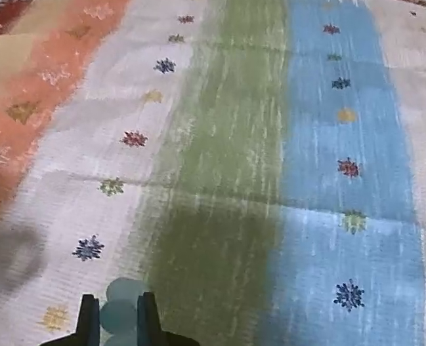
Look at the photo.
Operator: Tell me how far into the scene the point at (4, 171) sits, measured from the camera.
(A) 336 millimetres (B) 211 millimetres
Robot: (A)
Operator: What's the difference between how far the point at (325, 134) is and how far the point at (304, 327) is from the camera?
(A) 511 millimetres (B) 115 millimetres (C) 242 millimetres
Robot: (B)
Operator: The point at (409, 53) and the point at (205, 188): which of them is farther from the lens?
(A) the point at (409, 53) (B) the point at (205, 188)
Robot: (A)
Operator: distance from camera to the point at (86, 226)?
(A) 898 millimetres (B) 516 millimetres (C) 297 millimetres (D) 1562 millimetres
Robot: (C)
